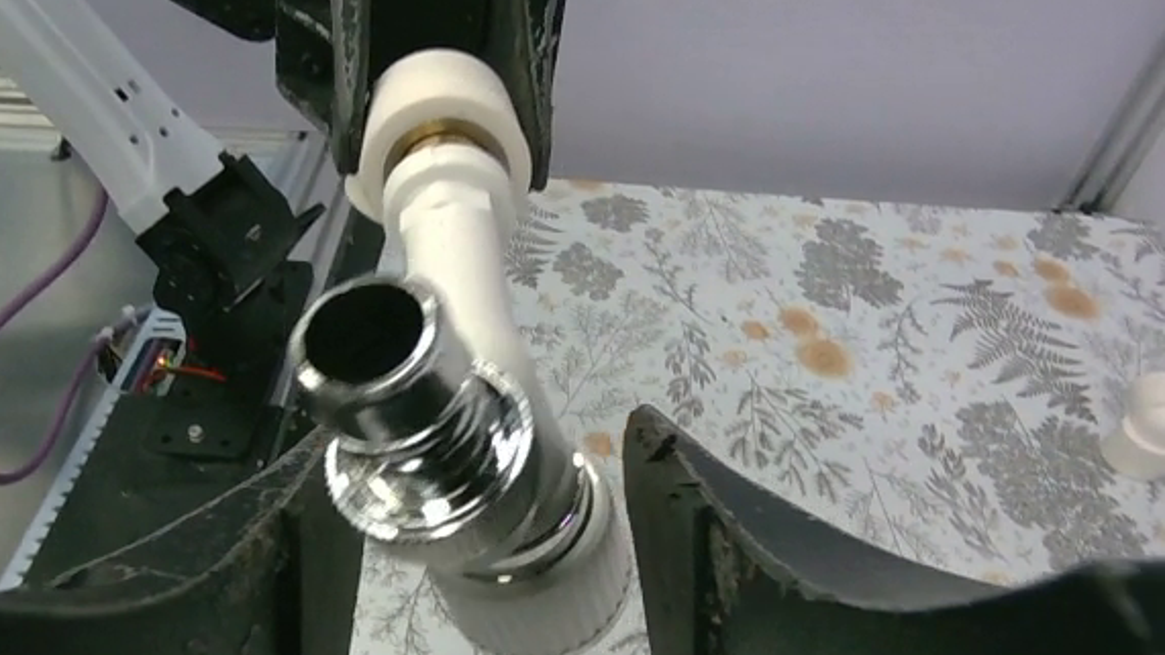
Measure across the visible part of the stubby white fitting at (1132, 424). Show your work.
True span ≈ 6.2 cm
Edges: (1132, 382), (1132, 476)
Span in pixels = 476 − 382 = 94 px
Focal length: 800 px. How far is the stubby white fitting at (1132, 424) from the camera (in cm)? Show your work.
Distance = focal length × true span / span in pixels = 800 × 6.2 / 94 = 52.8 cm
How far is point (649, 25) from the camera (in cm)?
72.0
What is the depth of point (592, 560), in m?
0.126
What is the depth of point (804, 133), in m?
0.784
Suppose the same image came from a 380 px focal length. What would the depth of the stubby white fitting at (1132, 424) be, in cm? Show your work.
Distance = focal length × true span / span in pixels = 380 × 6.2 / 94 = 25.1 cm
